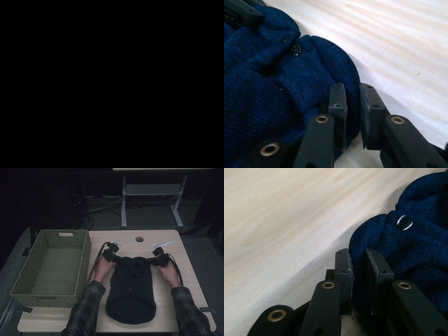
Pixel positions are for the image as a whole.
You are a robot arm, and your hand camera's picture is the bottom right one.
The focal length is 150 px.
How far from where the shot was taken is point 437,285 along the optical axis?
78 mm

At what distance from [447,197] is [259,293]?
0.550ft

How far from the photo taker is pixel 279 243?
12.4cm

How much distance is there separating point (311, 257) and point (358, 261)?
1.69 inches

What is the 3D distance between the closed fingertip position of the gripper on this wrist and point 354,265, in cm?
1.8

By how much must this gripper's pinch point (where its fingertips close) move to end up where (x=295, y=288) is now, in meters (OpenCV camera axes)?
(-0.045, 0.019, 0.000)

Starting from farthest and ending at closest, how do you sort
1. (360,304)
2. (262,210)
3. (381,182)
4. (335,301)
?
(381,182)
(262,210)
(360,304)
(335,301)

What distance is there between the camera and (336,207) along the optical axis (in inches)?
5.62

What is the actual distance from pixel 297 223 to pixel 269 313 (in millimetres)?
88

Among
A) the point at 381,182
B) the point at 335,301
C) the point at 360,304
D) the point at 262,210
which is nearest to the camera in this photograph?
the point at 335,301

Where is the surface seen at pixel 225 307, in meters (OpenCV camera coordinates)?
(-0.073, 0.037, 0.104)

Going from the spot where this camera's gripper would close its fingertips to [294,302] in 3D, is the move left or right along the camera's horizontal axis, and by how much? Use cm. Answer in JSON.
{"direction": "left", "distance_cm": 4.4}

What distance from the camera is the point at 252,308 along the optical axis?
0.347 feet

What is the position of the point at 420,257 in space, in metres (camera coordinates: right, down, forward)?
(0.051, 0.003, 0.088)

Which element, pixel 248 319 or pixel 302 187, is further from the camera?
pixel 302 187

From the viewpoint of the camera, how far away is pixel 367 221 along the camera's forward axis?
0.103 metres

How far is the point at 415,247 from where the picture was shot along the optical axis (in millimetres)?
92

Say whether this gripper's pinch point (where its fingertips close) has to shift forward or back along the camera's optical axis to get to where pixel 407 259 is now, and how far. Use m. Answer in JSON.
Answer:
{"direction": "back", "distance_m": 0.023}

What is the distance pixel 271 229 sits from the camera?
0.128 meters

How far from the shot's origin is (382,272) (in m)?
0.073

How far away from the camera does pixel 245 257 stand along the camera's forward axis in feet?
0.384

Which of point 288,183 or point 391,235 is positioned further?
point 288,183

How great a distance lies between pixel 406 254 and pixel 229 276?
12.2cm

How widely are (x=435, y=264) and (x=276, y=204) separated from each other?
13.2 cm

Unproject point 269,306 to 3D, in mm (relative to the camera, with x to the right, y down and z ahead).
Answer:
(-46, 38, 107)

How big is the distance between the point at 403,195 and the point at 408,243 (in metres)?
0.054
